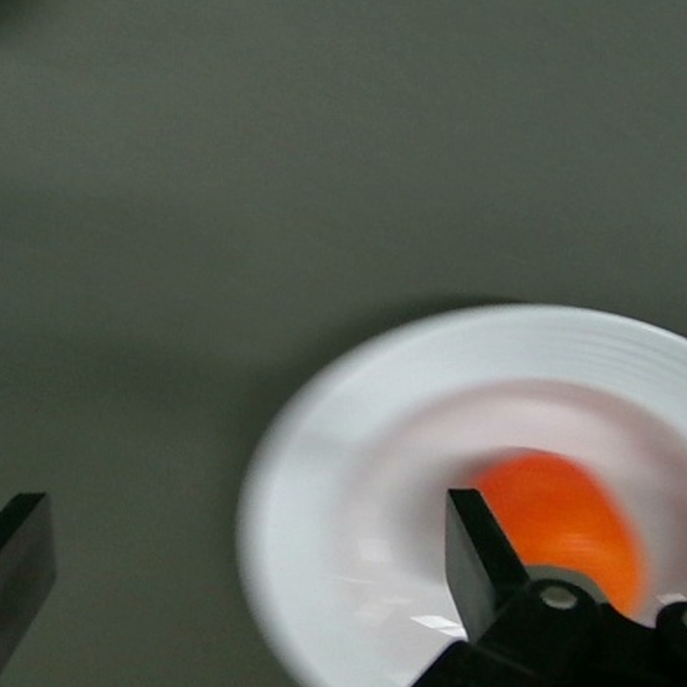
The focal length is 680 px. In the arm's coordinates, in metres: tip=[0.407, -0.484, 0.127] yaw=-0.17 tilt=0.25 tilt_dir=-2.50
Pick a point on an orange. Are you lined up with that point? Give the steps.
Orange: at (553, 508)
Going straight down, the gripper lands at: (321, 347)
Error right in the image ≈ 0.092 m
Error up in the image ≈ -0.045 m
Image right, in the arm's axes = (cos(yaw), sin(yaw)) = (cos(-0.17), sin(-0.17)) = (0.986, -0.169)
Image up, in the arm's axes = (-sin(yaw), cos(yaw)) = (0.169, 0.986)
Move = error right · image right + error up · image up = 0.092 · (0.986, -0.169) + (-0.045) · (0.169, 0.986) = (0.083, -0.060) m
Goal = tip + move = (0.407, -0.484) + (0.083, -0.060) = (0.490, -0.544) m
Distance to move = √(0.083² + (-0.060)²) = 0.102 m
Lined up (within 0.02 m)? 0.102 ≥ 0.02, so no
